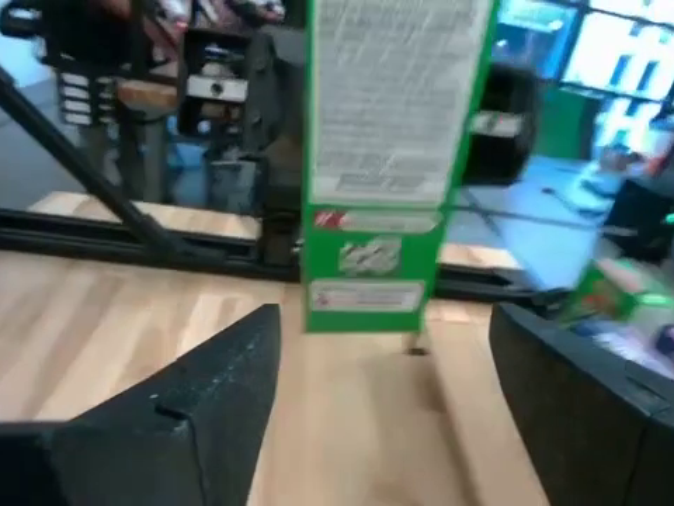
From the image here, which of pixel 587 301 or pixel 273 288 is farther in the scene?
pixel 273 288

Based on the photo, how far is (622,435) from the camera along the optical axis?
2.42 inches

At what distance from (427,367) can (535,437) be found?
429 millimetres

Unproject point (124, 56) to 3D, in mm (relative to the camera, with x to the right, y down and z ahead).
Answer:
(-713, -659, 1544)

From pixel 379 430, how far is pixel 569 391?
1.203 ft

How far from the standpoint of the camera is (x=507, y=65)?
0.747 ft

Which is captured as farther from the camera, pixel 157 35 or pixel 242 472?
pixel 157 35

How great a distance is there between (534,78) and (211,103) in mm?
172

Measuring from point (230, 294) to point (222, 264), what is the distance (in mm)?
47

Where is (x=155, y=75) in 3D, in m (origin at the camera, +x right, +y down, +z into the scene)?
(-0.612, -0.601, 1.551)

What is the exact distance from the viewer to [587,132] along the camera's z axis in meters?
4.234

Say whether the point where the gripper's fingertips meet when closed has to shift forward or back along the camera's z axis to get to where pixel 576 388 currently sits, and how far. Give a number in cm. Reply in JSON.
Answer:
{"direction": "back", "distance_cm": 3.7}

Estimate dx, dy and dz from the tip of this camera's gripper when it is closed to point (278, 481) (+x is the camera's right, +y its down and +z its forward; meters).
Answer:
(-0.059, 0.159, 0.246)

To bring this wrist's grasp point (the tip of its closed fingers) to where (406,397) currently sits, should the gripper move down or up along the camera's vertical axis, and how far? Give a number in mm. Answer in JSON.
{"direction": "down", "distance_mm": 127}

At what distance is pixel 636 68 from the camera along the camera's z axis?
12.998 feet

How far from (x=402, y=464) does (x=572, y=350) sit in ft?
1.142

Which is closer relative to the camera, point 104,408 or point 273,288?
point 104,408

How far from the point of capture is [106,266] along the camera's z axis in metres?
0.572

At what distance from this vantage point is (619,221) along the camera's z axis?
10.566ft

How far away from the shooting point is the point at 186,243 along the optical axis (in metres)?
0.595

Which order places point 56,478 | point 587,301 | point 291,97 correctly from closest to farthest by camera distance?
point 56,478, point 291,97, point 587,301

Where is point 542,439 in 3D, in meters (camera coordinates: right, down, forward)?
(0.038, 0.034, 0.083)

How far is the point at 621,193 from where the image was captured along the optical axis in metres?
3.226

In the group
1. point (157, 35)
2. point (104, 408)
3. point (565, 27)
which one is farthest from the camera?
point (565, 27)

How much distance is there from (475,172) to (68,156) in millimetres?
466

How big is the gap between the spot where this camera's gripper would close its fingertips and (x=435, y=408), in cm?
37.5

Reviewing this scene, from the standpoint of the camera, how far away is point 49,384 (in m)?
0.402
